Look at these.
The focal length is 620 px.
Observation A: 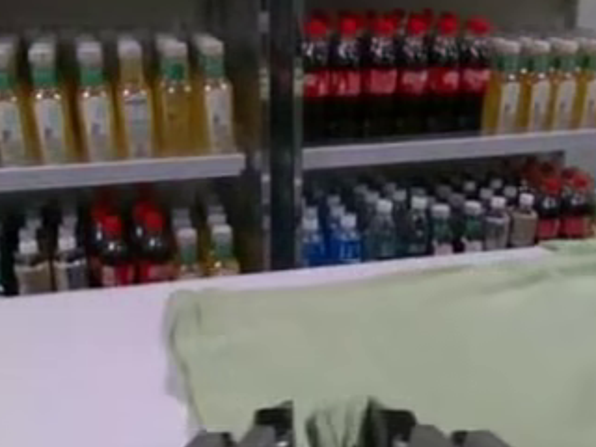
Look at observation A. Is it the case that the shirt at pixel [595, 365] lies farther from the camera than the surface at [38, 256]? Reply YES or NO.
NO
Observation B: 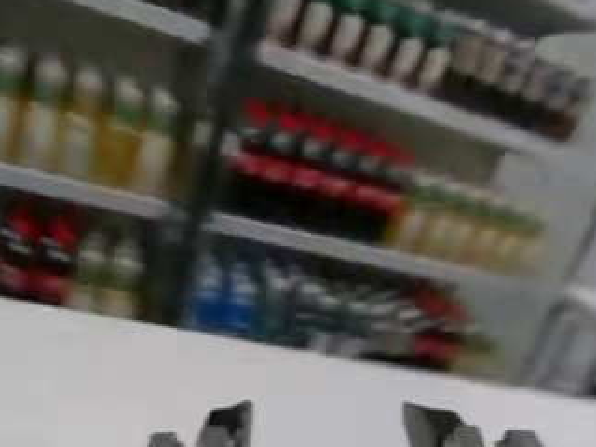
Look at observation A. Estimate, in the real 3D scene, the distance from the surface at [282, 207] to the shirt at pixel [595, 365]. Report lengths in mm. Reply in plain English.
About 814mm.
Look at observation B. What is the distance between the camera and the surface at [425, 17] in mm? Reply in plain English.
I'd estimate 1360mm.
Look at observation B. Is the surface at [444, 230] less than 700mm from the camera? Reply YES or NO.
NO
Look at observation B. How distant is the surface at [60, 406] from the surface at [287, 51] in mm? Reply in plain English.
Roughly 970mm in a straight line.
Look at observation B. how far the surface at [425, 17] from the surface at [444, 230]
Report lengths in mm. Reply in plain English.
It's about 487mm.
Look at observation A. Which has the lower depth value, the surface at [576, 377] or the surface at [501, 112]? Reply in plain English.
The surface at [576, 377], it seems.
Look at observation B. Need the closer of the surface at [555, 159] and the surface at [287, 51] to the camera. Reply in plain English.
The surface at [287, 51] is nearer the lens.
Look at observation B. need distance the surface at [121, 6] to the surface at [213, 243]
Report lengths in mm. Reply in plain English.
The distance is about 617mm.
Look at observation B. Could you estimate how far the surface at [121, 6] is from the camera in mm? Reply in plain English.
Somewhere near 1145mm.
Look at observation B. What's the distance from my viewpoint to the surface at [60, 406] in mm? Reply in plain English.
About 424mm.
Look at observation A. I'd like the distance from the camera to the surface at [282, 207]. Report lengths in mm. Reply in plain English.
1140mm or so.
